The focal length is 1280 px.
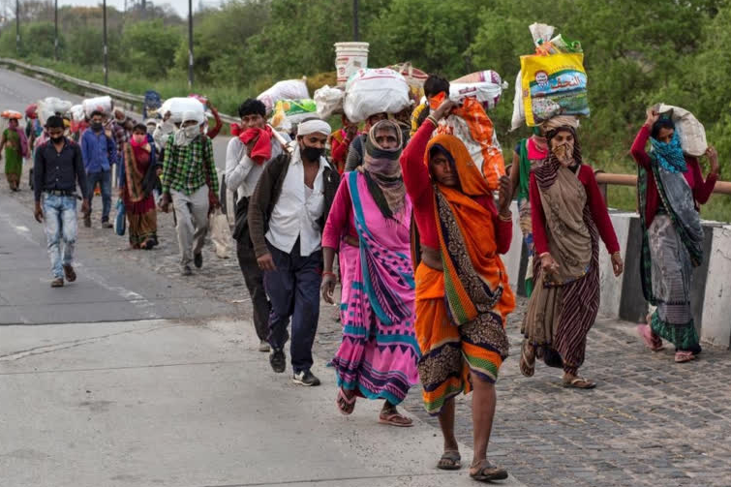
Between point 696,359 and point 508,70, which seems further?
point 508,70

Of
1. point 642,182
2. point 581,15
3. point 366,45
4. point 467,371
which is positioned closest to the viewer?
point 467,371

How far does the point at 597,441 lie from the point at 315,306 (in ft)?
7.34

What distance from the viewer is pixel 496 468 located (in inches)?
244

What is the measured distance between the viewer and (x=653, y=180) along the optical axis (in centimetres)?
934

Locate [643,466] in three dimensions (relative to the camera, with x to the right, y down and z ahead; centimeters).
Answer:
(142, 114, 652)

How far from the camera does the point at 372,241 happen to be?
24.5 feet

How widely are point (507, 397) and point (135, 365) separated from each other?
279 centimetres

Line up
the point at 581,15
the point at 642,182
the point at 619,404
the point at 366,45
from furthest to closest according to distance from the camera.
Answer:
the point at 581,15
the point at 366,45
the point at 642,182
the point at 619,404

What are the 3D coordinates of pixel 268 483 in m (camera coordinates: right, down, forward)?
(-0.47, 1.16, 6.20)

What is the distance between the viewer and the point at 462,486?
243 inches

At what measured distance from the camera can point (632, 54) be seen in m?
41.9

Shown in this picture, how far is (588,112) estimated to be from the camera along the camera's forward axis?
28.9 feet

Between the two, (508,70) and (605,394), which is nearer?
(605,394)

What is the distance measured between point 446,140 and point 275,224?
261cm

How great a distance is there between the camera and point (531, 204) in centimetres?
838

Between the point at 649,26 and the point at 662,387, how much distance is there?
34000 millimetres

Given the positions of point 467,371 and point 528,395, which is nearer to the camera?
point 467,371

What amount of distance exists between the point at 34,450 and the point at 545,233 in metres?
3.53

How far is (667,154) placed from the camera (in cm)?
918

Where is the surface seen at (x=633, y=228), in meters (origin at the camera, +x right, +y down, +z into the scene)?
(2.27, -0.12, 10.81)

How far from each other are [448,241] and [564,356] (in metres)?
2.53

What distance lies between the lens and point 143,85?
66.9 metres
